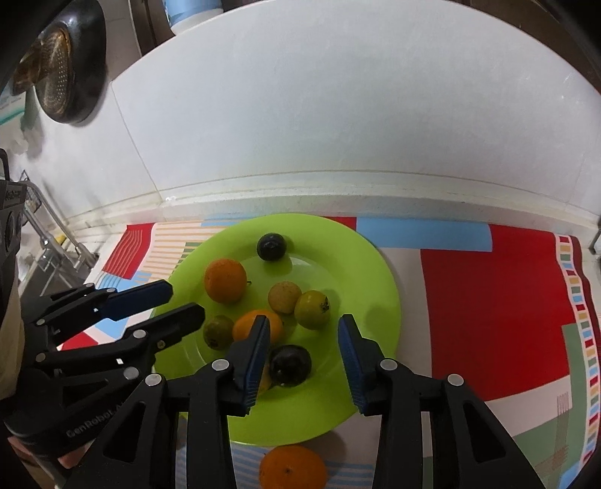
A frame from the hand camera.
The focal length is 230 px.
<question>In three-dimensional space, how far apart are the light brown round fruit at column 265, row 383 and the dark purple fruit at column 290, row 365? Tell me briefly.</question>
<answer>Somewhere around 2.5 cm.</answer>
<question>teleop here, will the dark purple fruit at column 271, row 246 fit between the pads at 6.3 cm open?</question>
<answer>Yes</answer>
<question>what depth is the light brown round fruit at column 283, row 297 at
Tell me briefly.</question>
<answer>17.5 cm, roughly.</answer>
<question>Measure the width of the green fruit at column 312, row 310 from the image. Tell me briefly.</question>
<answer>Looks like 2.6 cm.</answer>
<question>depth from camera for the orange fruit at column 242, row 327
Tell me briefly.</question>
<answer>Close to 15.6 cm.</answer>
